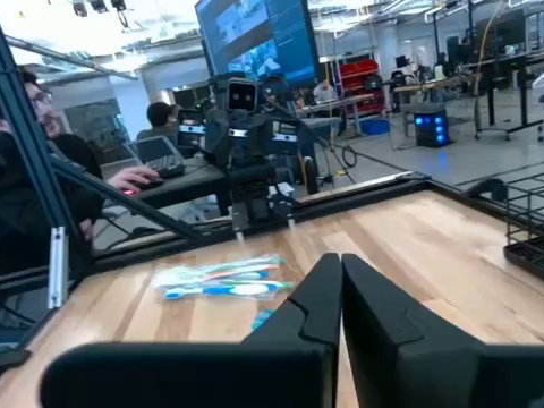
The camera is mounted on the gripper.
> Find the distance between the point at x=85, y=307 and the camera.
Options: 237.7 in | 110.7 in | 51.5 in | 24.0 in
24.0 in
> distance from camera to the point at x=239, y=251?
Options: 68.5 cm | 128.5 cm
68.5 cm
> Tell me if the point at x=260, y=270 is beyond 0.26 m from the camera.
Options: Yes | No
Yes
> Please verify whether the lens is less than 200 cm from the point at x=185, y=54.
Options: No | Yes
No
